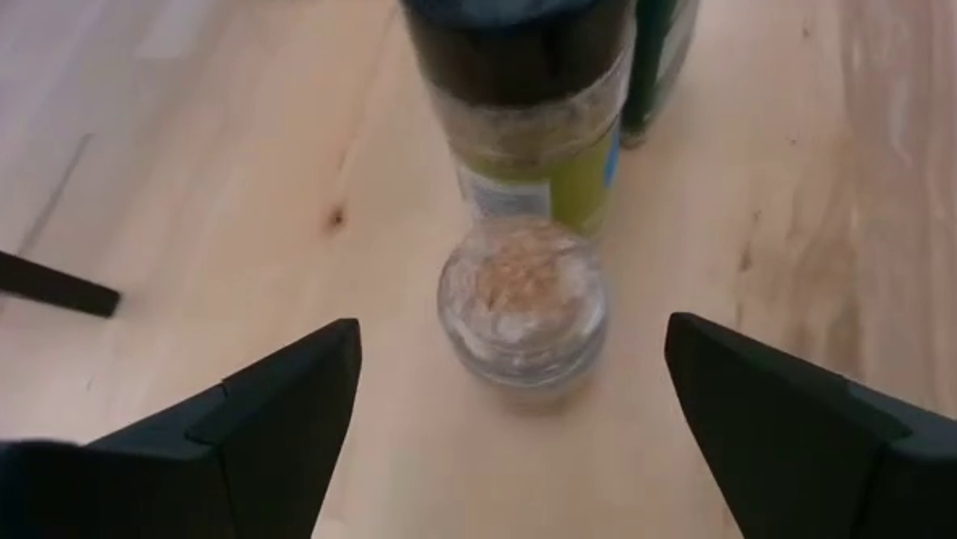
Suppose the gripper picks items starting from the bottom of the frame and working up. Which of the dark-lidded jar at pixel (520, 23) or the white-lidded spice jar at pixel (523, 292) does it pick first?
Answer: the white-lidded spice jar
In standard image coordinates, where y grows downward, which of the white-lidded spice jar at pixel (523, 292) or the dark-lidded jar at pixel (520, 23) has the smaller y value?
Answer: the dark-lidded jar
